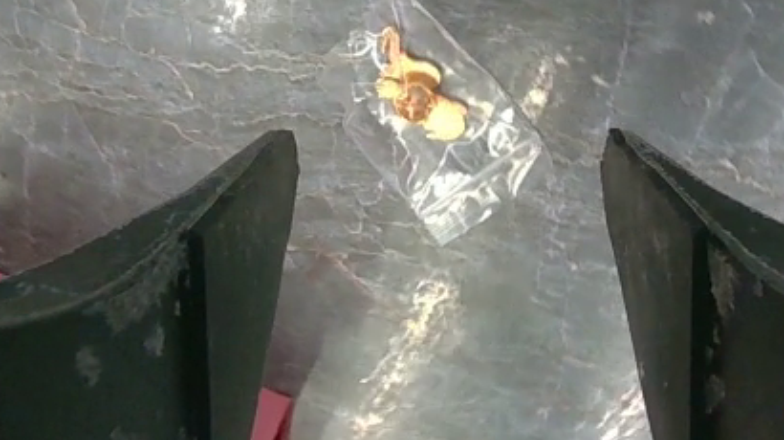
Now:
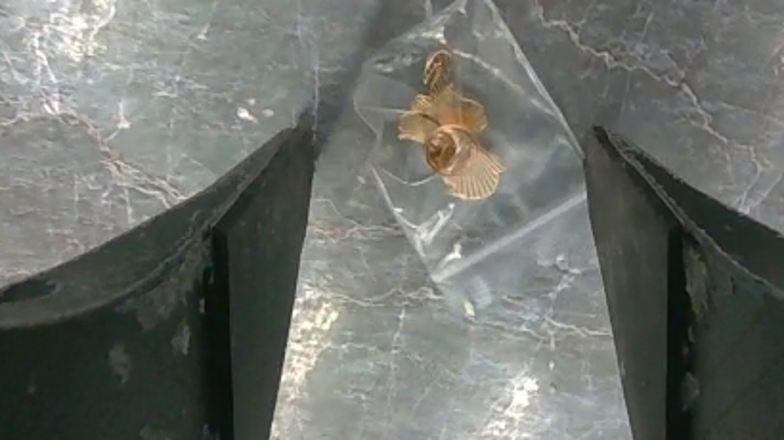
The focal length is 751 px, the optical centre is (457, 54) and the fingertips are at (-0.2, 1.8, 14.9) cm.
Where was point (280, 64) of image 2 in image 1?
[597, 17]
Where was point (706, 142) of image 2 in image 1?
out of view
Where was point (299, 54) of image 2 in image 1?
[615, 10]
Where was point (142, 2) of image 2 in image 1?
out of view
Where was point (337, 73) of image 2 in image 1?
[646, 27]
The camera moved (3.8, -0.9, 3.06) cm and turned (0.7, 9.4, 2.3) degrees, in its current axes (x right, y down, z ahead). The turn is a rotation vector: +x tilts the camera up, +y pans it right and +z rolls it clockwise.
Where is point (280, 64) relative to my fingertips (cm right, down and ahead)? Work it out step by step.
In image 1: (597, 17)
Lens distortion: small
With the camera's turn undone = (597, 17) rotated by (-0.7, -9.4, -2.3) degrees = (471, 24)
Shift in x = 471 - 280 = 191 px
Pixels from centre = 471 - 457 = 14 px
Depth = (focal length * move right - pixels from centre * move ahead) / shift = (751 * 3.8 - 14 * 3.06) / 191 = (2853.8 - 42.84) / 191 = 2810.96 / 191 = 14.7 cm
Right of the camera = (x - centre x) * depth / focal length = (280 - 457) * 14.7 / 751 = -3.5 cm
Down from the camera = (y - centre y) * depth / focal length = (64 - 54) * 14.7 / 751 = 0.2 cm
From the fingertips = (right, down, depth) - fingertips = (-3.5, 0.2, 14.7) - (-0.2, 1.8, 14.9) = (-3.3, -1.6, -0.2) cm
Between the fingers? maybe
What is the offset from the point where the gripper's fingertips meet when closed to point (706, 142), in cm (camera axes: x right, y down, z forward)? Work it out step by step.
In image 1: out of view, so can't triangulate
Depth by eye ≈ 15.2 cm
Right of the camera = (x - centre x) * depth / focal length = (706 - 457) * 15.2 / 751 = 5.0 cm
Down from the camera = (y - centre y) * depth / focal length = (142 - 54) * 15.2 / 751 = 1.8 cm
From the fingertips = (right, down, depth) - fingertips = (5.0, 1.8, 15.2) - (-0.2, 1.8, 14.9) = (5.2, 0.0, 0.3) cm
Between the fingers? no
